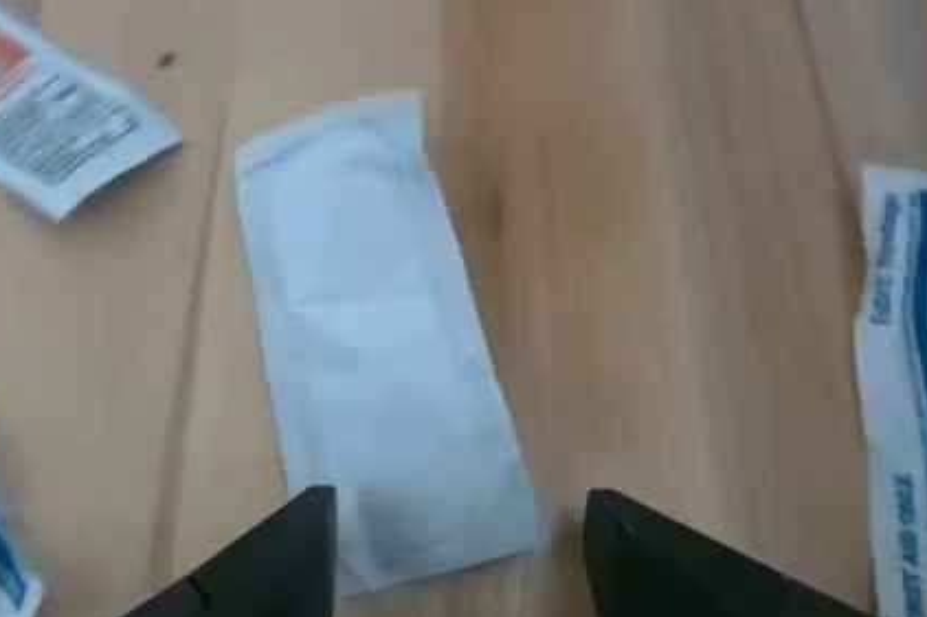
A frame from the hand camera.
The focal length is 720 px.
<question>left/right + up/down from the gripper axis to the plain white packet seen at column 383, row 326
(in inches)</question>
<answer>0.5 inches to the left, then 0.9 inches up.</answer>
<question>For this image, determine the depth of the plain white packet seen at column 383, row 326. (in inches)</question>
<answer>Around 4.8 inches.</answer>
